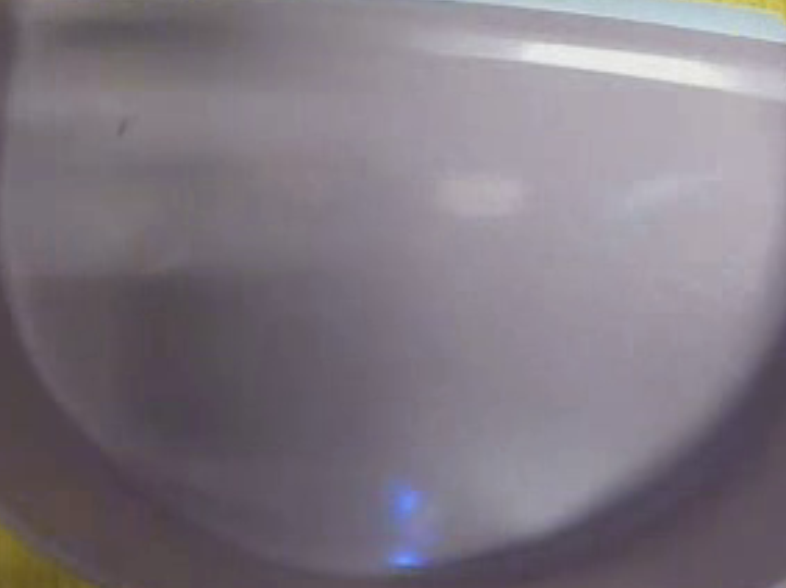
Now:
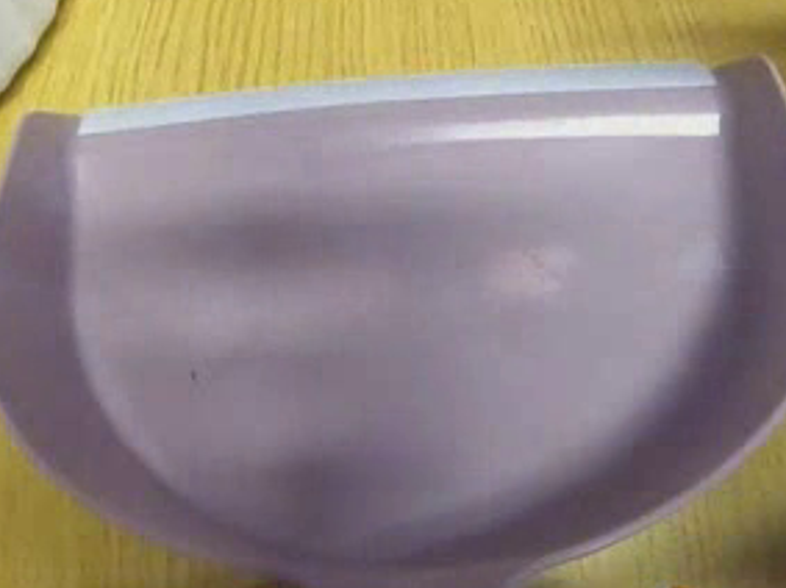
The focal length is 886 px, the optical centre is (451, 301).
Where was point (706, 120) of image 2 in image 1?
moved
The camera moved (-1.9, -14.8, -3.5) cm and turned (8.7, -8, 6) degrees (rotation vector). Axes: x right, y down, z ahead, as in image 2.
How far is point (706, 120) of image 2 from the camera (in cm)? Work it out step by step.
In image 1: it moved, so can't triangulate
Depth by eye ≈ 18.1 cm
